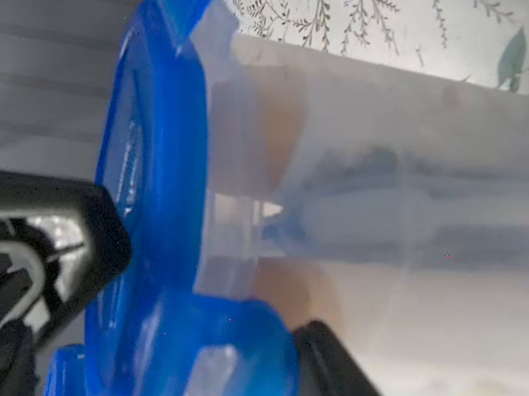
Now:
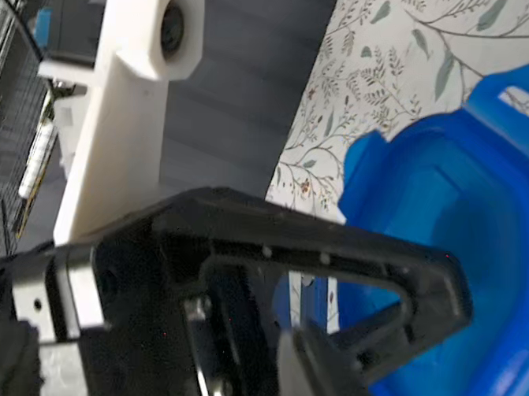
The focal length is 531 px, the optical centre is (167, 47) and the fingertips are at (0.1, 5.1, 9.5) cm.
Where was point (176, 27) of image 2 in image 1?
out of view
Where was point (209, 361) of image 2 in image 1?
out of view
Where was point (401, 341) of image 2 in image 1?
[42, 309]
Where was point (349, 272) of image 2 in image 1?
out of view
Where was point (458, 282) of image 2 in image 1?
[100, 221]
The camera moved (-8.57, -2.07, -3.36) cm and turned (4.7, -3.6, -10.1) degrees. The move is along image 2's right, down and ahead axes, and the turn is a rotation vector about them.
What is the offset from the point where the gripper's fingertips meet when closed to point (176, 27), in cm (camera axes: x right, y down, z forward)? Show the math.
In image 1: out of view, so can't triangulate
Depth by eye ≈ 17.3 cm
Right of the camera = (x - centre x) × depth / focal length = (176 - 167) × 17.3 / 531 = 0.3 cm
Down from the camera = (y - centre y) × depth / focal length = (27 - 47) × 17.3 / 531 = -0.7 cm
From the fingertips = (right, down, depth) - fingertips = (0.3, -0.7, 17.3) - (0.1, 5.1, 9.5) = (0.2, -5.8, 7.8) cm
Is that point where the fingertips would close? no
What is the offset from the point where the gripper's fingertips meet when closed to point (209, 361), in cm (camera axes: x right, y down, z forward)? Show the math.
In image 1: out of view, so can't triangulate
Depth by eye ≈ 14.4 cm
Right of the camera ≈ 1.1 cm
Down from the camera ≈ 8.0 cm
From the fingertips = (right, down, depth) - fingertips = (1.1, 8.0, 14.4) - (0.1, 5.1, 9.5) = (1.0, 2.9, 4.9) cm
Is that point where the fingertips would close? no
